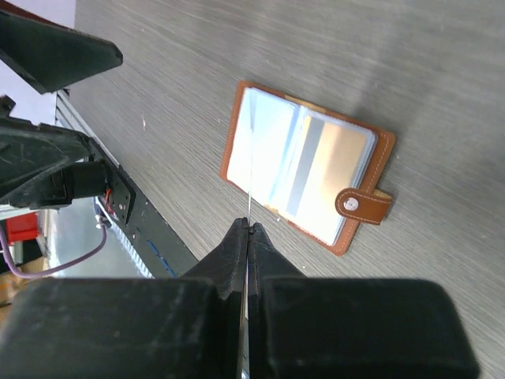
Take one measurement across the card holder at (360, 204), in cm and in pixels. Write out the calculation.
Physical span ~ 9.9 cm
Edge pixels: (286, 219), (327, 109)
Span in pixels = sqrt((327 - 286)**2 + (219 - 109)**2) = 117 px
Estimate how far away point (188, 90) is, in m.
0.36
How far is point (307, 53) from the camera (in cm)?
25.1
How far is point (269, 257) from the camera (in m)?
0.10
